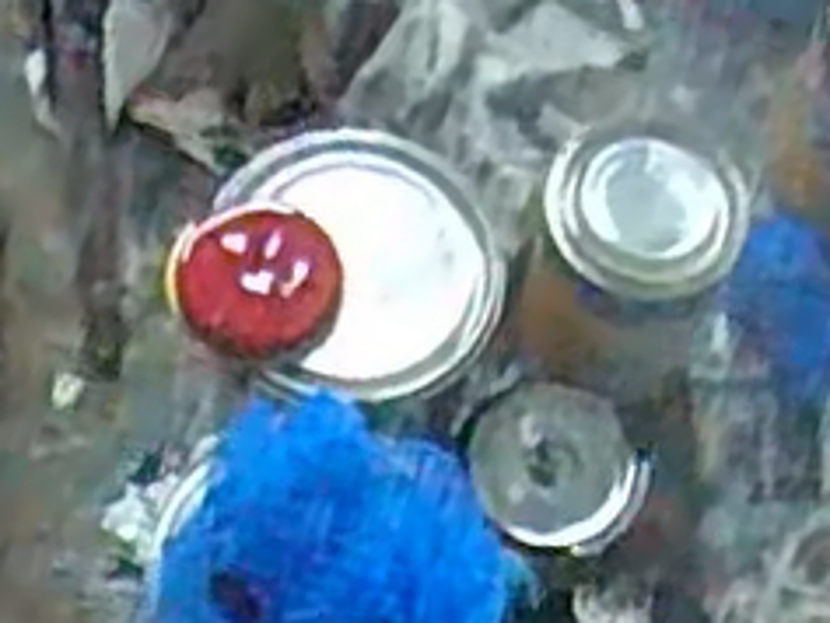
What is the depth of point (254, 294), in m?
0.714
